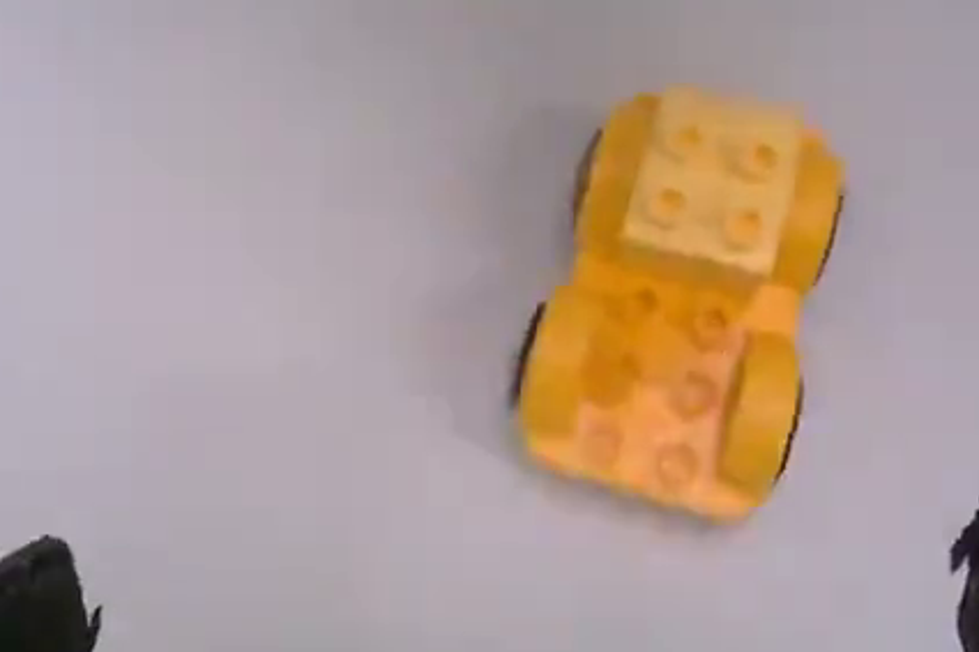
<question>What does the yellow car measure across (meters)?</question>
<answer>about 0.051 m</answer>
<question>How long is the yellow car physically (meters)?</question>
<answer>about 0.088 m</answer>
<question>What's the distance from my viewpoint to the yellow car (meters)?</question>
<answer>about 0.196 m</answer>
